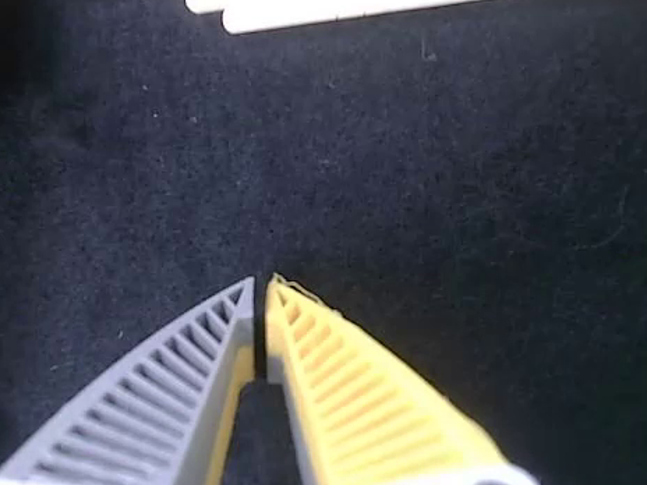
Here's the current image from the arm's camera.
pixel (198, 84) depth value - 5.4 inches
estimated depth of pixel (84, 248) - 5.5 inches
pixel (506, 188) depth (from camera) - 5.2 inches
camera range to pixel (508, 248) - 5.3 inches
